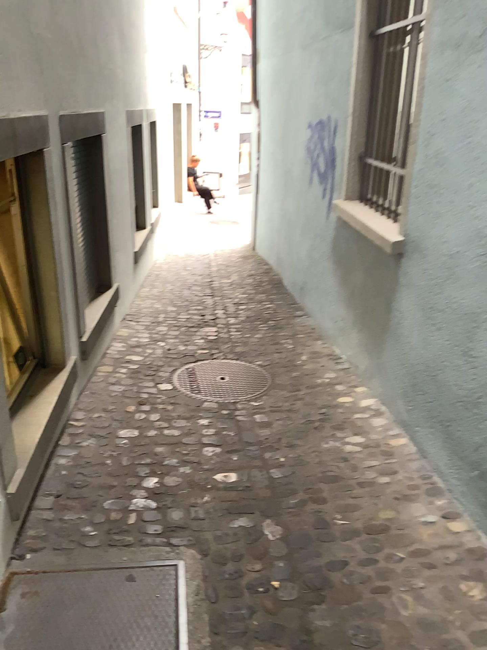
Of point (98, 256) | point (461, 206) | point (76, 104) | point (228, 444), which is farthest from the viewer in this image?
point (98, 256)

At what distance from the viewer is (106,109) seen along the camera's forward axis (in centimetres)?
401

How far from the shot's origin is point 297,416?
10.6 ft

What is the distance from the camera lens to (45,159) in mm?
2623

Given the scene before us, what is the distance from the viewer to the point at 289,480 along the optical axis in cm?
262

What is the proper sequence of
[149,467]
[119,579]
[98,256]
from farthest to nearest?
[98,256] > [149,467] > [119,579]

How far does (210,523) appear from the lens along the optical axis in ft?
7.56

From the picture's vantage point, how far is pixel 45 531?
7.18ft

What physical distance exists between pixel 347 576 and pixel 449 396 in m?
0.94

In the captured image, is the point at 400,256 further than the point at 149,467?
Yes

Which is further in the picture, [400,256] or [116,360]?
[116,360]

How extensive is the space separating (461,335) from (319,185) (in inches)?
108

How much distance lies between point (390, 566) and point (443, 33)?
2.33 metres

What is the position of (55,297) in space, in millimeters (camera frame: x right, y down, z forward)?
(-994, -111, 2869)

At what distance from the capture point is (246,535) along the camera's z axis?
2.24 meters

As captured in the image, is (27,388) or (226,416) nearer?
(27,388)

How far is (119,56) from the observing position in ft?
14.9

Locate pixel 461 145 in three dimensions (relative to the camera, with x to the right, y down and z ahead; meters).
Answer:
(0.95, -0.75, 2.33)

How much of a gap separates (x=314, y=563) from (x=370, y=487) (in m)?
0.58

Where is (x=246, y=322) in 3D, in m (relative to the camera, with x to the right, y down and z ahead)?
(0.03, 0.04, 4.87)

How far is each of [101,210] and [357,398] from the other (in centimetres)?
237

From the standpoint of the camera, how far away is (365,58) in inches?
150

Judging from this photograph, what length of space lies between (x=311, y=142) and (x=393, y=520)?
3.62m
